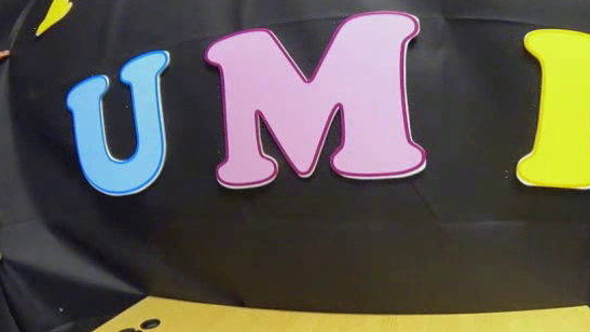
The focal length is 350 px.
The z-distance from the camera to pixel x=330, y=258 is 61 centimetres.
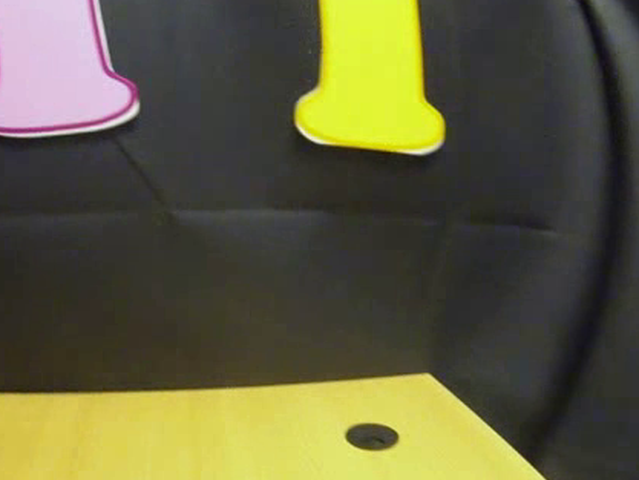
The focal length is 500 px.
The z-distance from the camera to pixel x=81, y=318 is 45 centimetres.
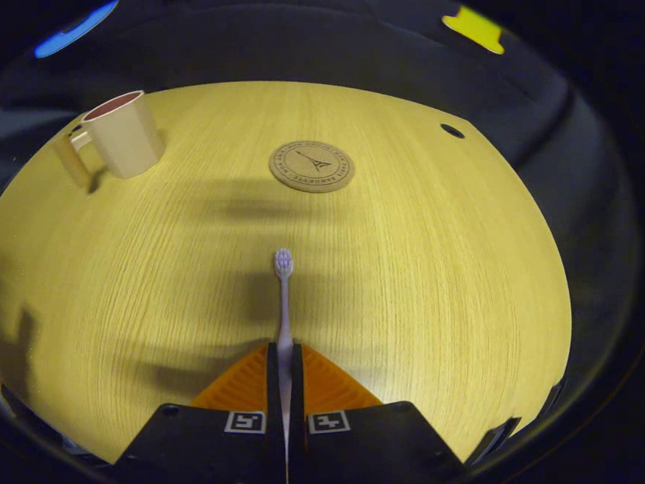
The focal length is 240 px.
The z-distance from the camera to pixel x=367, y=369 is 15 centimetres.
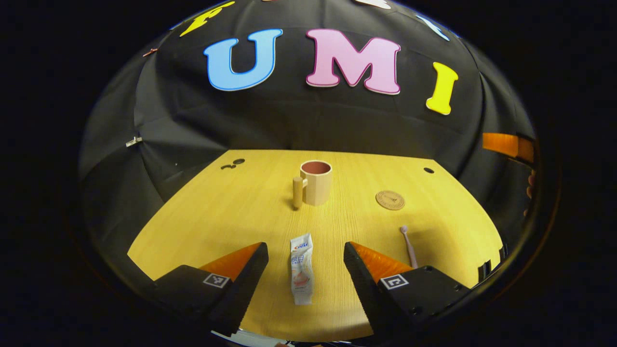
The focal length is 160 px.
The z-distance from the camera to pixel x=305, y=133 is 61 centimetres.
